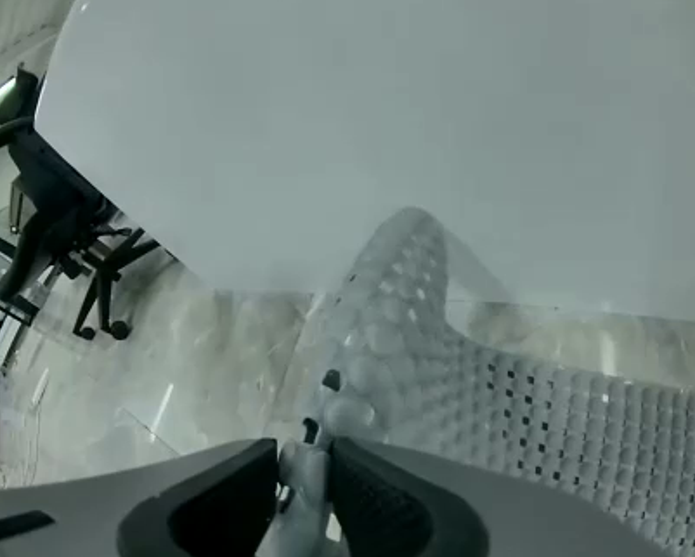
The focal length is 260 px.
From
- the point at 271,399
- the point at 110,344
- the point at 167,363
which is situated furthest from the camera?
the point at 110,344

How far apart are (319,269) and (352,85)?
0.290m

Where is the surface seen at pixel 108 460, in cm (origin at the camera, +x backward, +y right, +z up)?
(-42.9, -64.8, -48.8)

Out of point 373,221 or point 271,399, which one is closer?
point 373,221

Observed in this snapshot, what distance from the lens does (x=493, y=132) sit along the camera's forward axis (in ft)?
0.658

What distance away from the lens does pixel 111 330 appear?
68.2 cm

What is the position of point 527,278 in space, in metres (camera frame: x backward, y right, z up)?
(-0.321, 0.237, 0.005)

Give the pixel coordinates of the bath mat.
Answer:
(558,410)

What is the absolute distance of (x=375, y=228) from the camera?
1.091 ft

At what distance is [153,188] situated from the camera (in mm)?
356

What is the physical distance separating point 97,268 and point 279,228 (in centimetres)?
100.4

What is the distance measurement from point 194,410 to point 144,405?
0.215m

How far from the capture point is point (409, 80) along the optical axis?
18.6 centimetres

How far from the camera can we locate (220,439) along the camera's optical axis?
1.286 feet

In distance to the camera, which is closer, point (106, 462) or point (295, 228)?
point (295, 228)

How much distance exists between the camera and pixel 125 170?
1.079ft

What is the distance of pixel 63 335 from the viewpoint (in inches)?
41.49

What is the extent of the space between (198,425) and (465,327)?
1.751 feet
